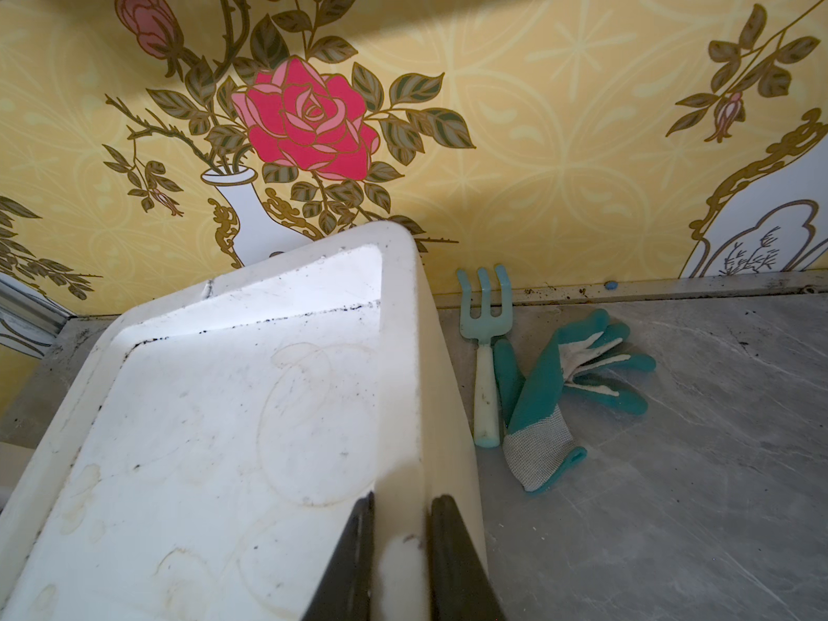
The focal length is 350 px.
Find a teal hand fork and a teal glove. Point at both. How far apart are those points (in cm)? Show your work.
Teal hand fork: at (484, 348), depth ≈ 39.7 cm
Teal glove: at (555, 397), depth ≈ 32.6 cm
Offset in the image plane ≈ 6.0 cm
Depth offset = 39.7 − 32.6 = 7.1 cm
Straight-line distance = √(offset in the image plane² + depth offset²) = √(6.0² + 7.1²) = 9.3 cm
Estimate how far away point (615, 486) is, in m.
0.311
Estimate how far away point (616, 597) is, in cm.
27.5
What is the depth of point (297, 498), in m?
0.135
